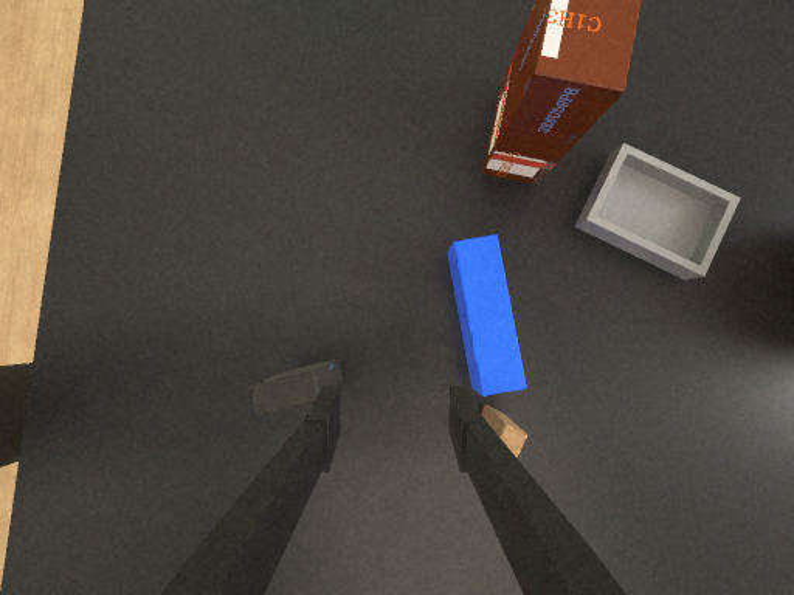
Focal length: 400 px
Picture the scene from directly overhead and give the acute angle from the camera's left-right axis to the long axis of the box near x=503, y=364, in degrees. 80 deg
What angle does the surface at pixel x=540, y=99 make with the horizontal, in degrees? 90 deg
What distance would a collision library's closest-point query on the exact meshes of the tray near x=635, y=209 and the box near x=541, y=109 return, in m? 0.036 metres
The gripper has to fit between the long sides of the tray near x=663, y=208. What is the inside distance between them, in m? 0.046 metres
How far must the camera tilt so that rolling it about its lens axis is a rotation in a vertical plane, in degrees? 86 deg
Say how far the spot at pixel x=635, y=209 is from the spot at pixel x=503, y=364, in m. 0.143 metres
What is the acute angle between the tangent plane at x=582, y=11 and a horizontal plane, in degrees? 0 deg
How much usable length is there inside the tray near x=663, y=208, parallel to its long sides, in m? 0.071 metres
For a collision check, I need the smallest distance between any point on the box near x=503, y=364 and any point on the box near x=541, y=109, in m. 0.049 metres
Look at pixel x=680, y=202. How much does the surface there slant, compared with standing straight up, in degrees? 89 deg
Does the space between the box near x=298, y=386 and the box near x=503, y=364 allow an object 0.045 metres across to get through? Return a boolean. true
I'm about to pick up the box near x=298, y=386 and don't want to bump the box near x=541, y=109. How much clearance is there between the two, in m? 0.159 metres
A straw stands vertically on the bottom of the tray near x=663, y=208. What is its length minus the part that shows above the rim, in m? 0.013 metres
